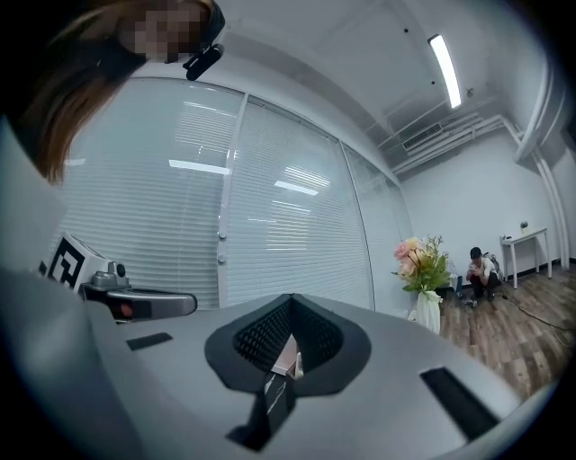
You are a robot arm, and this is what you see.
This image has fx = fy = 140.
**From this vantage point, how far off is the spot at pixel (269, 207)?
(1) 483 mm
(2) 690 mm**
(2) 690 mm

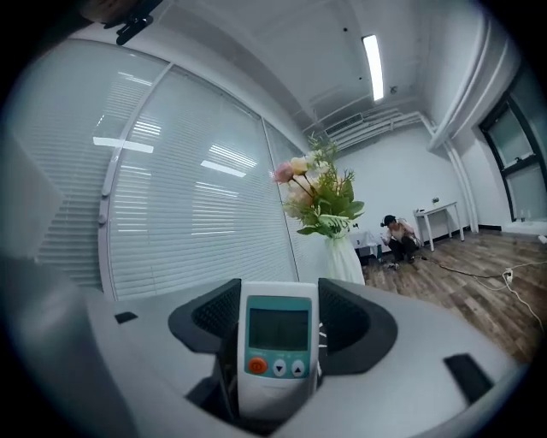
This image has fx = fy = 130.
**From this vantage point, how far off is the spot at pixel (221, 162)?
(1) 728 mm
(2) 1177 mm**
(1) 728 mm

